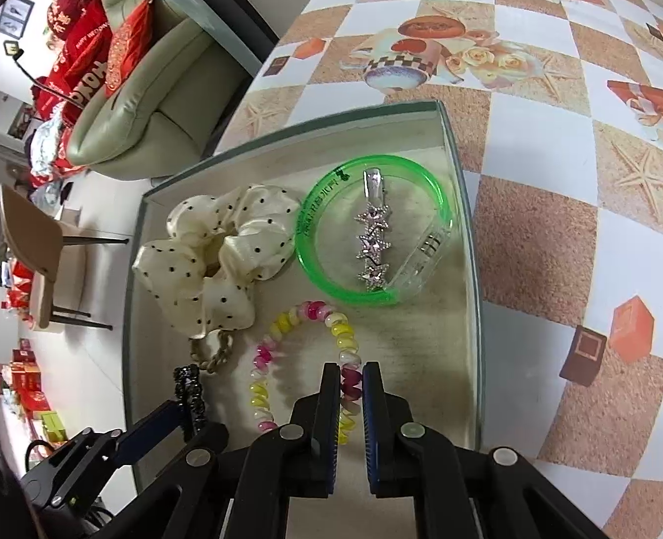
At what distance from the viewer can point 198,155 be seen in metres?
0.904

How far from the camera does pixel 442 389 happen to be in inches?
4.74

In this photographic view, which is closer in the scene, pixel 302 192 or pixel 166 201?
pixel 302 192

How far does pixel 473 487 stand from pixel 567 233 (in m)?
0.122

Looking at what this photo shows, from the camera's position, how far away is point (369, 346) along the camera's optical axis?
13.7 cm

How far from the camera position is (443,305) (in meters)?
0.129

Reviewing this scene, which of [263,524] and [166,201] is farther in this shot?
[166,201]

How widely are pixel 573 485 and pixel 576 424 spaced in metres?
0.034

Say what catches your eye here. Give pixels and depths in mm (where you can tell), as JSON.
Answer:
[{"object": "bead bracelet", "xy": [278, 350]}, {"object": "star clip", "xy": [374, 242], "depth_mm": 142}]

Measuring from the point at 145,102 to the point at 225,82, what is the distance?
1.209 ft

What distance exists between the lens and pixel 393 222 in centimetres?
14.5

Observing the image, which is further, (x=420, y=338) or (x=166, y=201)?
(x=166, y=201)

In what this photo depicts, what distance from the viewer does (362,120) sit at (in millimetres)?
137

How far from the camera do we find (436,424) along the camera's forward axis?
0.117m

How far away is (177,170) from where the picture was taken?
94.1 centimetres

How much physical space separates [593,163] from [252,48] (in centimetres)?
96.2

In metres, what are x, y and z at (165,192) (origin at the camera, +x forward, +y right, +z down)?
(0.193, -0.121, -0.058)

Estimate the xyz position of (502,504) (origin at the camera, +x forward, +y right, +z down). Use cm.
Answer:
(4.2, 3.6, 4.9)
